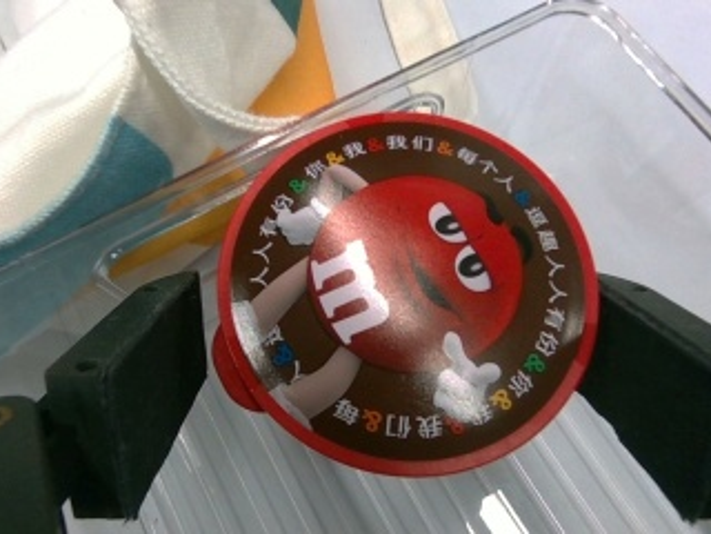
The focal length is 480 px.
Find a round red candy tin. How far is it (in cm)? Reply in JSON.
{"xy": [409, 283], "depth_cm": 8.3}
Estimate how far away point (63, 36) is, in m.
0.118
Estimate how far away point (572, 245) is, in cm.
8.5
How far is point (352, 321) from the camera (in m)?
0.082
